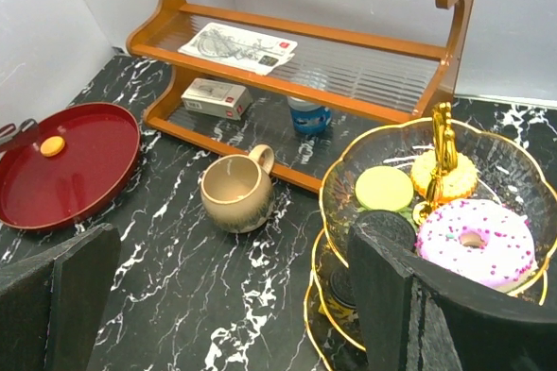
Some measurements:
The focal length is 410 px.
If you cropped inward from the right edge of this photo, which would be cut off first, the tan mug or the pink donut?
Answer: the pink donut
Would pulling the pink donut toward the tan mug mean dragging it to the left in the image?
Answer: yes
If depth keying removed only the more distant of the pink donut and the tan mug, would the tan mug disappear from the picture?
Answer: yes
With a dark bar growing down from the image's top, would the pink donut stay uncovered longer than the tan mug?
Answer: yes
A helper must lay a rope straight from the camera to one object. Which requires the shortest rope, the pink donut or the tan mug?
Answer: the pink donut
